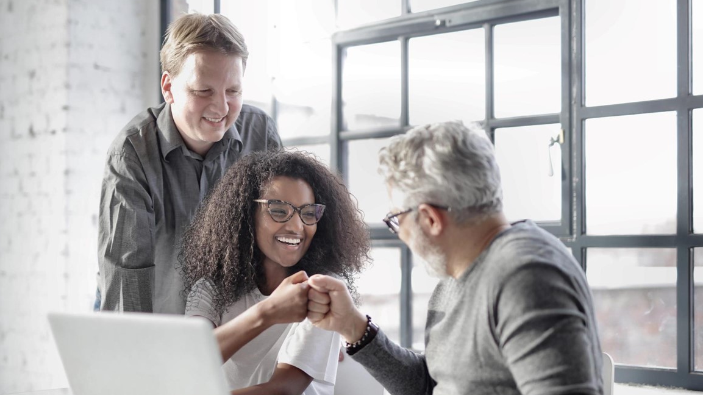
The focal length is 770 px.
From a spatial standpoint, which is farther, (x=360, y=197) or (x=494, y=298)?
(x=360, y=197)

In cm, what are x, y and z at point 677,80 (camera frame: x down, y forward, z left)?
(-36, 239, -100)

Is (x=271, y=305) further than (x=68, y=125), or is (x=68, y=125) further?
(x=68, y=125)

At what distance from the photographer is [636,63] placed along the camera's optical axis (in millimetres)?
2494

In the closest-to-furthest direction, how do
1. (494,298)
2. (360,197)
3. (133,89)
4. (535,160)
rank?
(494,298), (535,160), (360,197), (133,89)

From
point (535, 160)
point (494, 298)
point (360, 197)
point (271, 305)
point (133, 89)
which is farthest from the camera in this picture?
point (133, 89)

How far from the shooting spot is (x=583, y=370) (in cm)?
109

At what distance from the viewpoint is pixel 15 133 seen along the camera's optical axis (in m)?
4.00

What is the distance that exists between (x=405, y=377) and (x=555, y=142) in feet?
4.47

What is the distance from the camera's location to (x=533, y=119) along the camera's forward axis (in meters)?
2.71

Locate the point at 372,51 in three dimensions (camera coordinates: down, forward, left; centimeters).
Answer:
(-60, 320, -9)

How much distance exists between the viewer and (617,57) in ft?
8.29

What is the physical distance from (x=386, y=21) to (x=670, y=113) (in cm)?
117

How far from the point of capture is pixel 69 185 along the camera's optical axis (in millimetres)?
3696

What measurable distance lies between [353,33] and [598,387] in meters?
2.29

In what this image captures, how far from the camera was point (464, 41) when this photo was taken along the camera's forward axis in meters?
2.94

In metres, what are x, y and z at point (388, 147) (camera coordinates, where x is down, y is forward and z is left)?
(-0.09, 1.39, -0.07)

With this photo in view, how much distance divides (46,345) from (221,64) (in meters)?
2.41

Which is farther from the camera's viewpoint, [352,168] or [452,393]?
[352,168]

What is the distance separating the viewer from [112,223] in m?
2.04

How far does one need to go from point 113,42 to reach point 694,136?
8.96 feet

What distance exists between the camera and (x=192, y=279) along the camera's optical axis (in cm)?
199

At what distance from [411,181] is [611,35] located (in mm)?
1499
